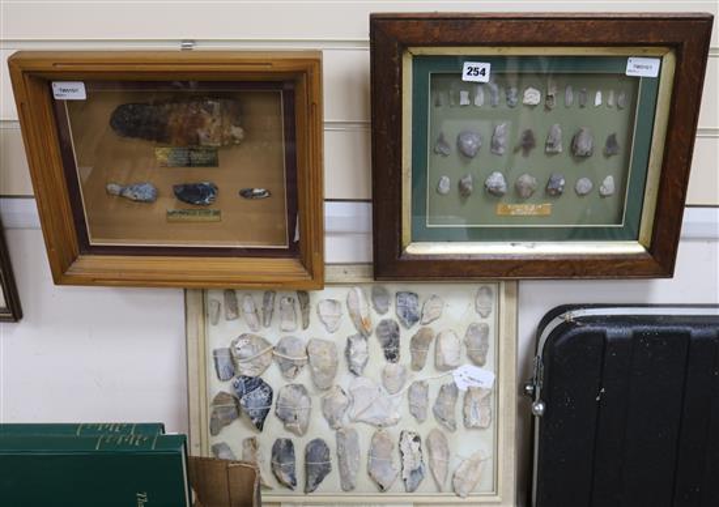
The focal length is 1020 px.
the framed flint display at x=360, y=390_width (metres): 0.42
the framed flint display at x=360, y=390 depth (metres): 1.31
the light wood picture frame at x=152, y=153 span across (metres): 0.36
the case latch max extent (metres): 0.08
